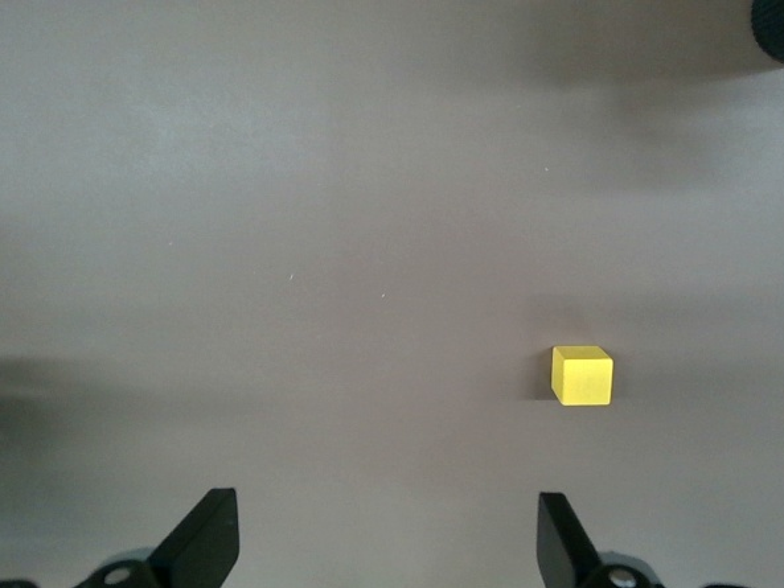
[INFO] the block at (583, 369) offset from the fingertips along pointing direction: 0.35 meters
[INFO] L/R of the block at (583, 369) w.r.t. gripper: Right
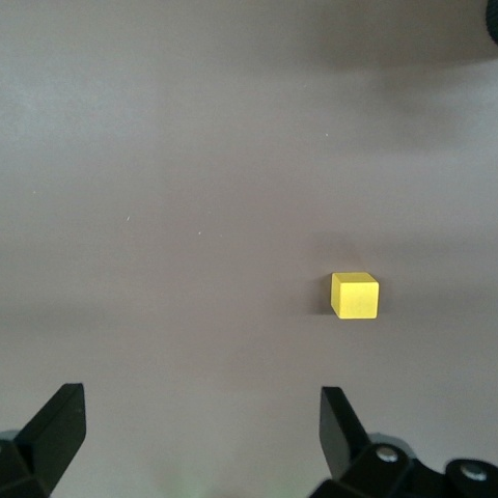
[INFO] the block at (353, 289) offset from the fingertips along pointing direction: 0.35 meters
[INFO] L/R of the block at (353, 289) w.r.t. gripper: Right
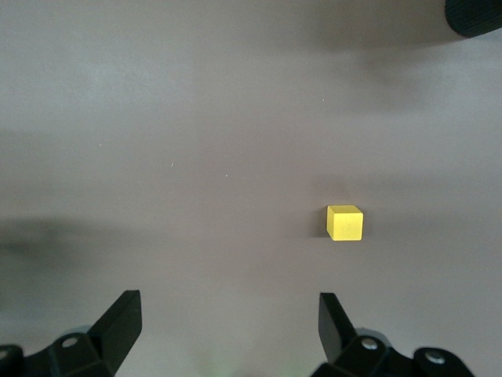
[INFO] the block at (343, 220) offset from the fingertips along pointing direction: 0.35 meters
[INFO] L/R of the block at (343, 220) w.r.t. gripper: Right
